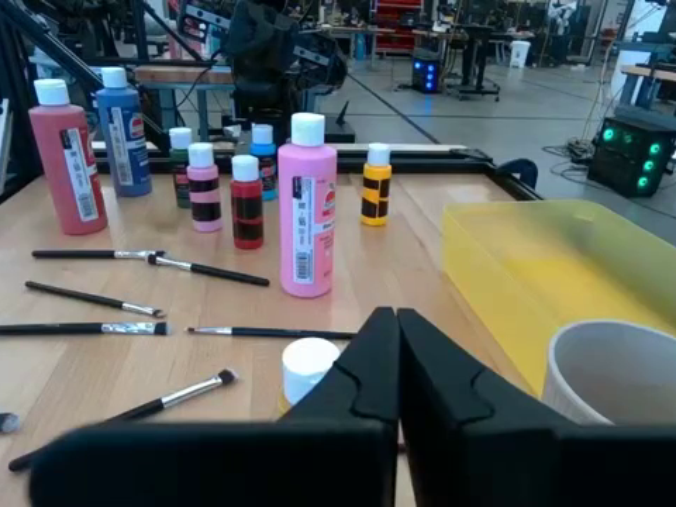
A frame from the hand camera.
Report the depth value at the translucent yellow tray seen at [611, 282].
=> 46.4 centimeters.
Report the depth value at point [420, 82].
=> 553.4 centimeters.
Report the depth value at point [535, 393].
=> 32.7 centimeters.
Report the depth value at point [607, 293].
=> 45.1 centimeters.
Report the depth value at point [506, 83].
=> 558.2 centimeters.
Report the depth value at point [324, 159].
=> 37.2 centimeters.
